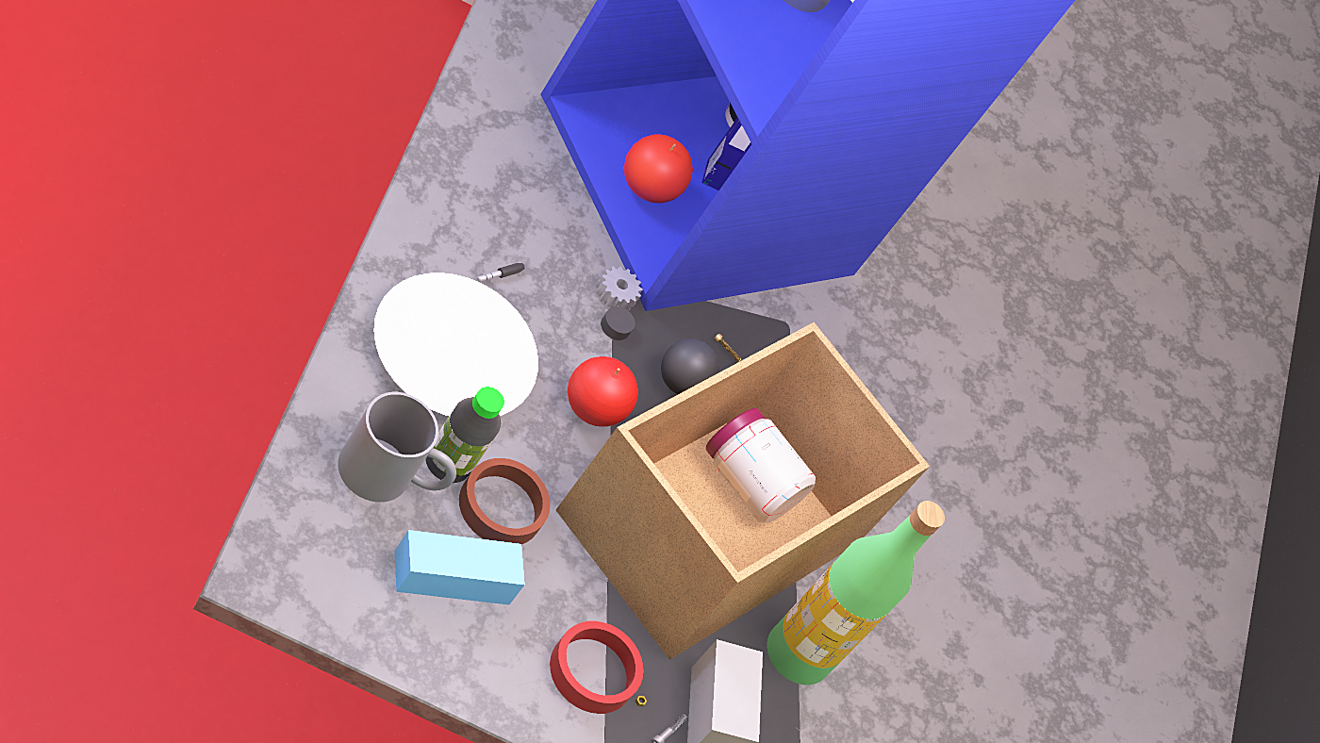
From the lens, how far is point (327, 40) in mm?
4397

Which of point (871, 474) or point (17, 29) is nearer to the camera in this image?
point (871, 474)

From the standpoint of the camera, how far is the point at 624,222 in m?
3.234

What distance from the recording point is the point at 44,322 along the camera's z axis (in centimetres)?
391.0

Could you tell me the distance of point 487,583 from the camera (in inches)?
112.75

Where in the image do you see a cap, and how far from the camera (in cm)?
(618,323), 314.7 cm

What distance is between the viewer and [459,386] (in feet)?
9.933

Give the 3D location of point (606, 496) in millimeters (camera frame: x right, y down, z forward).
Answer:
(-55, 128, 2922)

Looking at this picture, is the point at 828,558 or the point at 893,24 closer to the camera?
the point at 893,24

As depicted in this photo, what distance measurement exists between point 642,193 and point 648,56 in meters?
0.182

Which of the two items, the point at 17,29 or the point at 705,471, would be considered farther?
the point at 17,29

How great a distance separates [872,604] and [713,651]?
0.173m

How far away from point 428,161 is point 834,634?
0.720m

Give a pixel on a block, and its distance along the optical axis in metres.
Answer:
(725, 695), 2.875 metres

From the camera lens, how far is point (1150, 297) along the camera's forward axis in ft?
11.615

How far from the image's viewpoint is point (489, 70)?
3.297m

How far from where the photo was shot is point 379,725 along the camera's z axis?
148.83 inches

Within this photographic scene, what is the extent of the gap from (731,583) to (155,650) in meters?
1.151

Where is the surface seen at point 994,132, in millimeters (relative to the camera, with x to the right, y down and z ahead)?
(422, -302, 3588)
